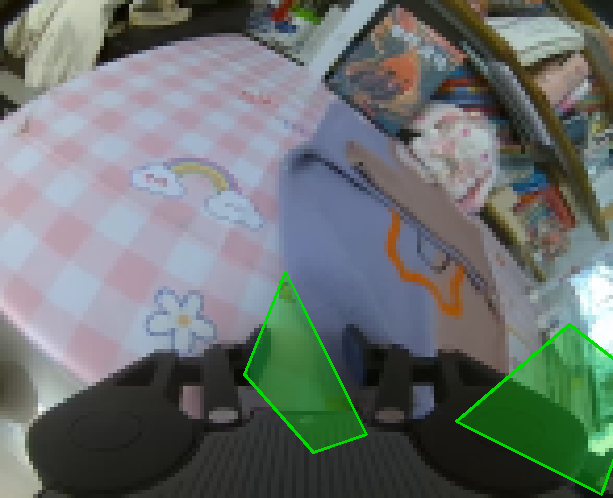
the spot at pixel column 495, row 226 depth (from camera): 63.9 centimetres.
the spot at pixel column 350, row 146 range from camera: 31.5 centimetres.
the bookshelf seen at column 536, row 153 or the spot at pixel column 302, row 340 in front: The spot at pixel column 302, row 340.
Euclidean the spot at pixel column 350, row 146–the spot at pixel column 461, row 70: 43.1 centimetres.
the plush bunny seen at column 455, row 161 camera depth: 47.8 centimetres.
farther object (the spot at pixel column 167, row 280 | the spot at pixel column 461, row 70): The spot at pixel column 461, row 70.
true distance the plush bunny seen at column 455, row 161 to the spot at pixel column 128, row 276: 55.5 centimetres.
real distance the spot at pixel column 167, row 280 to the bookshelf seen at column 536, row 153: 89.8 centimetres.
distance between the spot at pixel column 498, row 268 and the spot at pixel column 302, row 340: 53.9 centimetres.
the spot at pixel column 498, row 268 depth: 52.1 centimetres.
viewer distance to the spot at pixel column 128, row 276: 13.8 centimetres.
